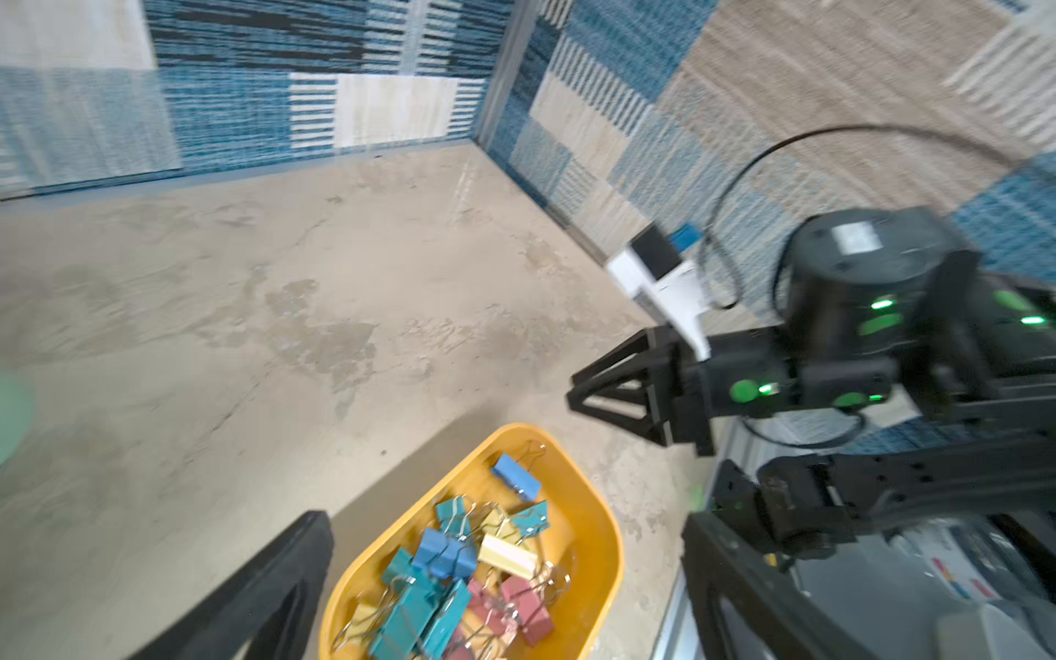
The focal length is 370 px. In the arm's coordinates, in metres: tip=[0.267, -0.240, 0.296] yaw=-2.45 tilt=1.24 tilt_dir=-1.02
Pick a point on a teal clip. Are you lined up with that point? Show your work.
Teal clip: pixel (441, 628)
Spot straight below the gripper: (371, 630)
Offset right in the image ≈ 0.050 m
Offset up in the image ≈ 0.000 m
Image right, in the arm's axes = (cos(yaw), sin(yaw)) = (cos(-2.45), sin(-2.45)) = (-0.770, -0.638)
Image up, in the arm's axes = (-sin(yaw), cos(yaw)) = (0.638, -0.770)
Move = offset right × image right + offset up × image up = 0.050 × (-0.770, -0.638) + 0.000 × (0.638, -0.770) = (-0.039, -0.032) m
New position = tip + move = (0.267, -0.240) + (-0.039, -0.032) = (0.228, -0.272) m
Distance to move = √((-0.039)² + (-0.032)²) = 0.050 m
Lined up (within 0.02 m)? 0.050 ≥ 0.02, so no
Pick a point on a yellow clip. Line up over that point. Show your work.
Yellow clip: pixel (500, 553)
Spot straight below the gripper: (371, 630)
Offset right in the image ≈ 0.091 m
Offset up in the image ≈ 0.048 m
Image right, in the arm's axes = (cos(yaw), sin(yaw)) = (cos(-2.45), sin(-2.45)) = (-0.770, -0.638)
Image up, in the arm's axes = (-sin(yaw), cos(yaw)) = (0.638, -0.770)
Move = offset right × image right + offset up × image up = 0.091 × (-0.770, -0.638) + 0.048 × (0.638, -0.770) = (-0.039, -0.095) m
New position = tip + move = (0.267, -0.240) + (-0.039, -0.095) = (0.228, -0.335) m
Distance to move = √((-0.039)² + (-0.095)²) = 0.103 m
Lined up before moving (within 0.02 m)? 0.103 ≥ 0.02, so no
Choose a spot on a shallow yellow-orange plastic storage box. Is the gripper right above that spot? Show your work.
Shallow yellow-orange plastic storage box: pixel (581, 539)
Spot straight below the gripper: (371, 630)
Offset right in the image ≈ 0.190 m
Offset up in the image ≈ 0.074 m
Image right, in the arm's axes = (cos(yaw), sin(yaw)) = (cos(-2.45), sin(-2.45)) = (-0.770, -0.638)
Image up, in the arm's axes = (-sin(yaw), cos(yaw)) = (0.638, -0.770)
Move = offset right × image right + offset up × image up = 0.190 × (-0.770, -0.638) + 0.074 × (0.638, -0.770) = (-0.099, -0.178) m
New position = tip + move = (0.267, -0.240) + (-0.099, -0.178) = (0.168, -0.418) m
Distance to move = √((-0.099)² + (-0.178)²) = 0.204 m
Lined up (within 0.02 m)? 0.204 ≥ 0.02, so no
